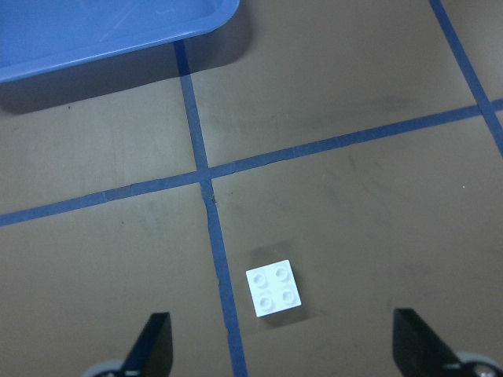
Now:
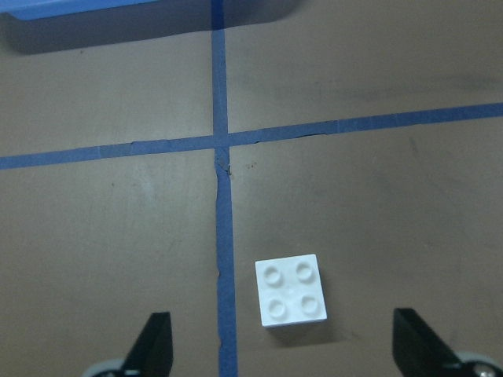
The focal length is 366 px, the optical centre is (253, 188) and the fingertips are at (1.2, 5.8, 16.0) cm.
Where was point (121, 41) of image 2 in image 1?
[102, 93]
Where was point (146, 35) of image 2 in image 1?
[124, 86]
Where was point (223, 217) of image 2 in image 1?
[215, 238]
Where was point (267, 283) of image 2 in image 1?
[257, 286]
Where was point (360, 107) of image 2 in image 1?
[309, 134]
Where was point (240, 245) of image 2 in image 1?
[232, 257]
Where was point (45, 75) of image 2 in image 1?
[42, 131]
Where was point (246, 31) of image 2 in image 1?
[209, 75]
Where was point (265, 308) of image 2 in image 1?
[257, 304]
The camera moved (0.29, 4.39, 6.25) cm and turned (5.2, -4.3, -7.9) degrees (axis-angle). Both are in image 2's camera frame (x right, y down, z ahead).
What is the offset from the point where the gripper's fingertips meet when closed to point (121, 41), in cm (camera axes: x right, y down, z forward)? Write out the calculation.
Same point in image 1: (102, 93)
Lens distortion: small
Without the rotation = (102, 93) rotated by (-5.2, 4.3, 7.9) degrees = (147, 113)
Shift in y = 113 − 41 = 72 px
Pixels from centre = 113 − 188 = -75 px
Depth = (focal length × move down − pixels from centre × move ahead) / shift = (366 × 4.39 − (-75) × 6.25) / 72 = (1606.74 − (-468.75)) / 72 = 2075.49 / 72 = 28.8 cm
Right of the camera = (x − centre x) × depth / focal length = (121 − 253) × 28.8 / 366 = -10.4 cm
Down from the camera = (y − centre y) × depth / focal length = (41 − 188) × 28.8 / 366 = -11.6 cm
Offset = (right, down, depth) − fingertips = (-10.4, -11.6, 28.8) − (1.2, 5.8, 16.0) = (-11.6, -17.4, 12.8) cm
If I closed now, would that point be between the fingertips? no
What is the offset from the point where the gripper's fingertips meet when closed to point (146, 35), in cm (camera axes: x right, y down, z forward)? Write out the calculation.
Same point in image 1: (124, 86)
Lens distortion: small
Without the rotation = (124, 86) rotated by (-5.2, 4.3, 7.9) degrees = (169, 109)
Shift in y = 109 − 35 = 74 px
Pixels from centre = 109 − 188 = -79 px
Depth = (focal length × move down − pixels from centre × move ahead) / shift = (366 × 4.39 − (-79) × 6.25) / 74 = (1606.74 − (-493.75)) / 74 = 2100.49 / 74 = 28.4 cm
Right of the camera = (x − centre x) × depth / focal length = (146 − 253) × 28.4 / 366 = -8.3 cm
Down from the camera = (y − centre y) × depth / focal length = (35 − 188) × 28.4 / 366 = -11.9 cm
Offset = (right, down, depth) − fingertips = (-8.3, -11.9, 28.4) − (1.2, 5.8, 16.0) = (-9.5, -17.7, 12.4) cm
If I closed now, would that point be between the fingertips? no
